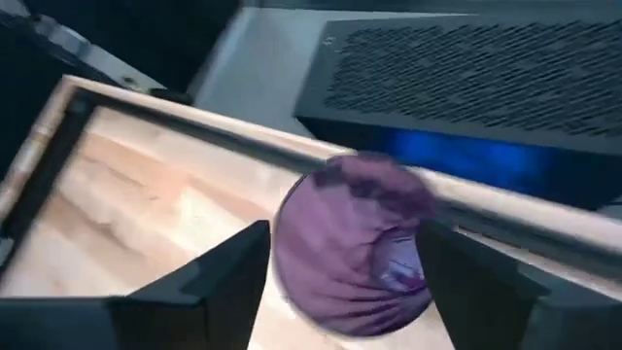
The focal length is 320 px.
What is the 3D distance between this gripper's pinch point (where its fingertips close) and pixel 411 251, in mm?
59

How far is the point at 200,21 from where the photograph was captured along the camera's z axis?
1576mm

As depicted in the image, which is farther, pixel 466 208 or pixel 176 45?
pixel 176 45

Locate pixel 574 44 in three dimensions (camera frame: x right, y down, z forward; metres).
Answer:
(0.414, -0.208, 0.488)

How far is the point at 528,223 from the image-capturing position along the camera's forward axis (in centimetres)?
24.8

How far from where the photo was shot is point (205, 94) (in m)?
1.707

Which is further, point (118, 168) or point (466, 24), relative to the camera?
point (466, 24)

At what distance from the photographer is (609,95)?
44.5cm

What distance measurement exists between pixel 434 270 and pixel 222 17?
1.870m

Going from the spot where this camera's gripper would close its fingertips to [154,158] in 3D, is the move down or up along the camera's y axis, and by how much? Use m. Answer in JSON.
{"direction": "up", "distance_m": 0.045}

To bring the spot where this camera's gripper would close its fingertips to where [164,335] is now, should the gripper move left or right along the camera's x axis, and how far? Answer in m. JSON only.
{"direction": "left", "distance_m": 0.032}

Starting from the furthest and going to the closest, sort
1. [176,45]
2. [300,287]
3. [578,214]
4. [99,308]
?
[176,45] → [578,214] → [300,287] → [99,308]

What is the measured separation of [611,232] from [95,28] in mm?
1595

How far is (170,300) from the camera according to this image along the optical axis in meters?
0.055

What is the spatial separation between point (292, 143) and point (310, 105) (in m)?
0.314

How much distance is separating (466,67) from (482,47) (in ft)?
0.150

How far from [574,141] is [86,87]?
2.792 ft

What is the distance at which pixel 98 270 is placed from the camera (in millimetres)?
458

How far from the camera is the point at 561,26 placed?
505mm

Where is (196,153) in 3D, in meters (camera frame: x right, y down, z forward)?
(-0.163, -0.033, 0.446)

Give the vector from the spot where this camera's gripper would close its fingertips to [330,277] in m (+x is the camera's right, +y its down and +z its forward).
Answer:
(-0.001, 0.033, 0.049)

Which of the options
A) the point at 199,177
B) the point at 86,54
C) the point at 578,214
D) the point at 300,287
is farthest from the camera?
the point at 86,54

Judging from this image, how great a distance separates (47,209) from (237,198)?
42.6 cm

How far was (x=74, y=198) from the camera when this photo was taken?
0.539m

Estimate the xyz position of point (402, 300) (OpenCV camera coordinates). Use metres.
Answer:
(0.042, 0.057, 0.143)

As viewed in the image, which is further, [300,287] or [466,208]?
[466,208]

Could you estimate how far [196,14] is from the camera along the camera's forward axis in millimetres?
1546
